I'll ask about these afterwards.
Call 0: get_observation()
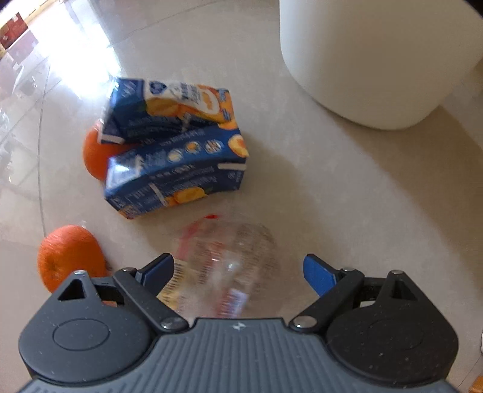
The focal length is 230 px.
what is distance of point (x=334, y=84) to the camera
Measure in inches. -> 6.9 inches, roughly.
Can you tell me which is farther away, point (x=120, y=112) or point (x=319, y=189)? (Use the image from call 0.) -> The farther one is point (x=319, y=189).
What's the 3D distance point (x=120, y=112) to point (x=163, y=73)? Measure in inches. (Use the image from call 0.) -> Somewhere around 5.5 inches.
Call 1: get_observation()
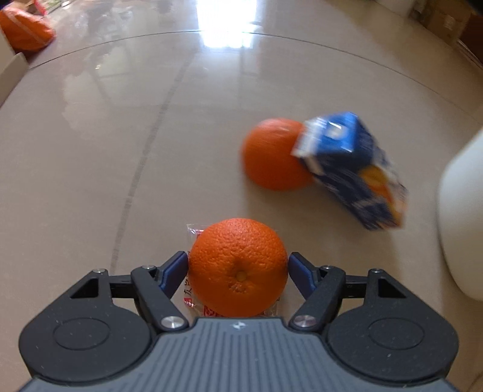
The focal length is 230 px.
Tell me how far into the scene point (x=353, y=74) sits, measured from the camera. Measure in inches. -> Roughly 11.6 inches from the viewpoint.
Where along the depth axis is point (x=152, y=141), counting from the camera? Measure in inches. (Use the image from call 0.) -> Maybe 7.5 inches.
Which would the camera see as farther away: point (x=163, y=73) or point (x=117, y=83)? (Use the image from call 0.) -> It would be point (x=163, y=73).
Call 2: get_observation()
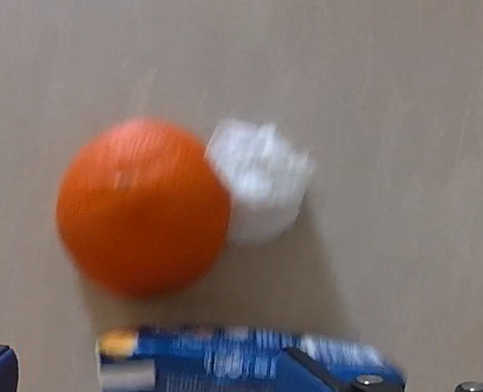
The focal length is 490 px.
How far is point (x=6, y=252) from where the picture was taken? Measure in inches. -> It's 8.7 inches away.
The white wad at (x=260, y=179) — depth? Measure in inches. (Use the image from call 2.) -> That's 8.2 inches.
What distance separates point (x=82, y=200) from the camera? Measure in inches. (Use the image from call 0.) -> It's 8.3 inches away.
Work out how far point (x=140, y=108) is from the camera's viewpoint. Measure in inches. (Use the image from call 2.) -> I'd say 9.2 inches.
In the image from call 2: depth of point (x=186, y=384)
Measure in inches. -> Somewhere near 6.8 inches.
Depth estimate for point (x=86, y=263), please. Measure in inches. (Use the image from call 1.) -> Close to 7.9 inches.
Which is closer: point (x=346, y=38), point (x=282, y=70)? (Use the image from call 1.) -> Point (x=282, y=70), I think.
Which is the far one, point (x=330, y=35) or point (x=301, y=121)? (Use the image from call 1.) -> Point (x=330, y=35) is deeper.
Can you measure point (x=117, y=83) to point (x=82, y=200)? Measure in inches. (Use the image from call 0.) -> Close to 5.4 inches.
